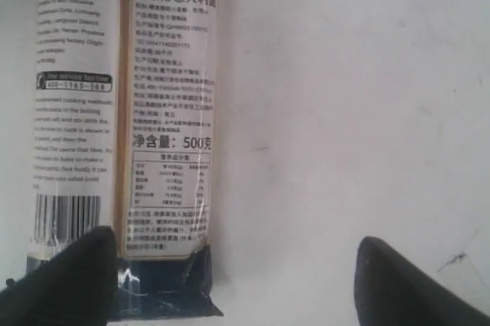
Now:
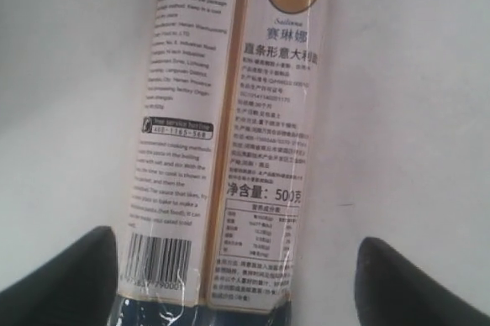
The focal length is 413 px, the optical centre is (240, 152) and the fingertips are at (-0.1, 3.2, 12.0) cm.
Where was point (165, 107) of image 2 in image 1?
[57, 60]
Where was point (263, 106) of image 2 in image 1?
[163, 53]
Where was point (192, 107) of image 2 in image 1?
[86, 58]
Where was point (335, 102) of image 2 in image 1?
[242, 48]
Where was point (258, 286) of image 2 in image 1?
[174, 234]
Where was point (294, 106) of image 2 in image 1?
[195, 51]
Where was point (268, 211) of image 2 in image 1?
[177, 159]
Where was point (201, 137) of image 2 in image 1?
[99, 89]
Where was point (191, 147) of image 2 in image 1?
[89, 101]
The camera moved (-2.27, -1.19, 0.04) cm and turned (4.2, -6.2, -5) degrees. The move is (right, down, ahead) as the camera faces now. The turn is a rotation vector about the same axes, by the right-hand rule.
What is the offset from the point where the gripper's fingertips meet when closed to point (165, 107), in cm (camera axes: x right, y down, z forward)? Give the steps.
Match in image 1: (57, 60)
Lens distortion: small
Without the rotation = (57, 60) rotated by (-4.2, 6.2, 5) degrees = (117, 81)
Parallax in x = 117 - 165 = -48 px
Pixels from centre = 117 - 240 = -123 px
Depth = (focal length * move right - pixels from centre * move ahead) / parallax = (413 * (-2.27) - (-123) * 0.04) / (-48) = (-937.51 - (-4.92)) / (-48) = -932.59 / (-48) = 19.4 cm
Right of the camera = (x - centre x) * depth / focal length = (165 - 240) * 19.4 / 413 = -3.5 cm
Down from the camera = (y - centre y) * depth / focal length = (107 - 152) * 19.4 / 413 = -2.1 cm
From the fingertips = (right, down, depth) - fingertips = (-3.5, -2.1, 19.4) - (-0.1, 3.2, 12.0) = (-3.4, -5.3, 7.4) cm
Between the fingers? no
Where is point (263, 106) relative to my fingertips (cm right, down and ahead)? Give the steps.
Match in image 1: (163, 53)
Lens distortion: small
Without the rotation = (163, 53) rotated by (-4.2, 6.2, 5) degrees = (217, 81)
Parallax in x = 217 - 263 = -46 px
Pixels from centre = 217 - 240 = -23 px
Depth = (focal length * move right - pixels from centre * move ahead) / parallax = (413 * (-2.27) - (-23) * 0.04) / (-46) = (-937.51 - (-0.92)) / (-46) = -936.59 / (-46) = 20.4 cm
Right of the camera = (x - centre x) * depth / focal length = (263 - 240) * 20.4 / 413 = 1.1 cm
Down from the camera = (y - centre y) * depth / focal length = (106 - 152) * 20.4 / 413 = -2.3 cm
From the fingertips = (right, down, depth) - fingertips = (1.1, -2.3, 20.4) - (-0.1, 3.2, 12.0) = (1.2, -5.5, 8.4) cm
Between the fingers? no
